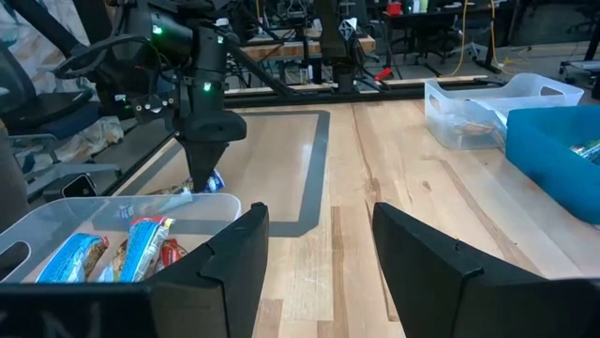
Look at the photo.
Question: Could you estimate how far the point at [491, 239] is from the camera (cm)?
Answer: About 31 cm from the camera.

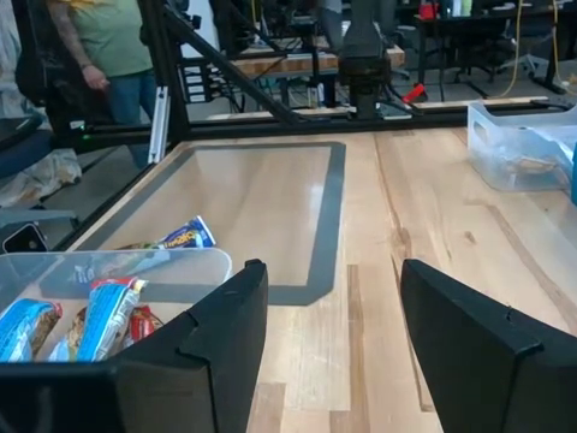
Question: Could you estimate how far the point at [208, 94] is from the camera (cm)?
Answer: About 188 cm from the camera.

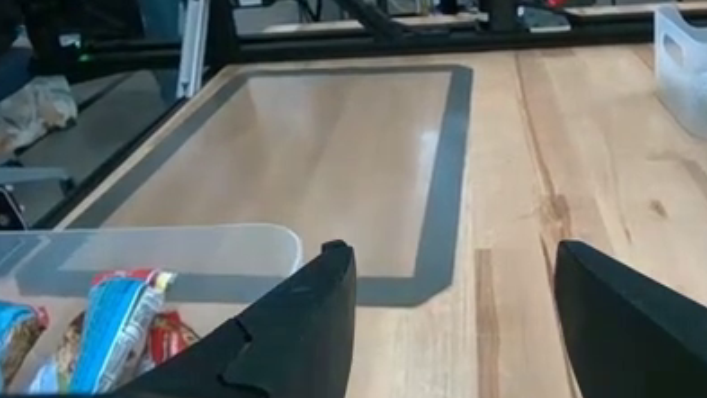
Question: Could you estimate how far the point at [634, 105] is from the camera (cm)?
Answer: About 53 cm from the camera.

